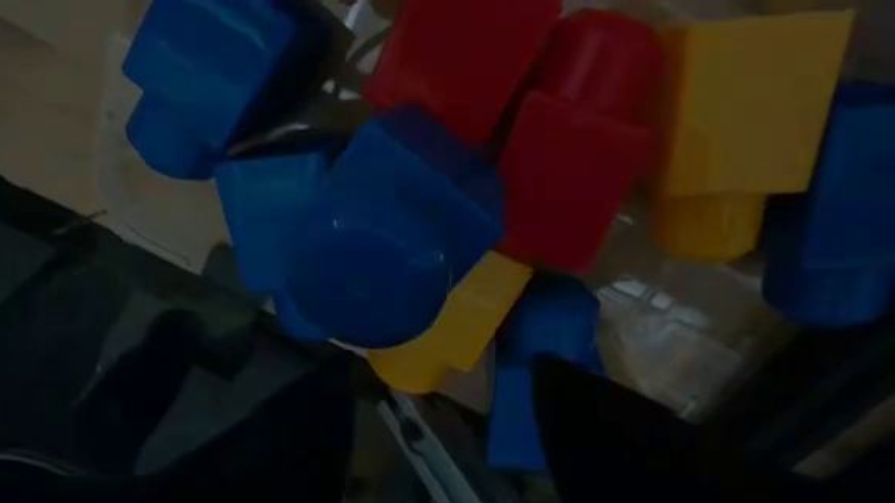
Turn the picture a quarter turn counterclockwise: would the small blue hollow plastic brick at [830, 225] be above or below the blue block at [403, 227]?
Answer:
Above.
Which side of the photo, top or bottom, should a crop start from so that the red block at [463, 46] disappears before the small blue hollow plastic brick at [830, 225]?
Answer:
Top.
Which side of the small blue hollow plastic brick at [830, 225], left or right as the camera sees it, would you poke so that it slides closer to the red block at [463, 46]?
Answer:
Right.
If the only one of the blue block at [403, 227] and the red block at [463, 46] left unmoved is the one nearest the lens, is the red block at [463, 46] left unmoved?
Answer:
No.
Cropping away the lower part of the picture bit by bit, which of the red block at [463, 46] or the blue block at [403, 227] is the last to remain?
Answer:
The red block.
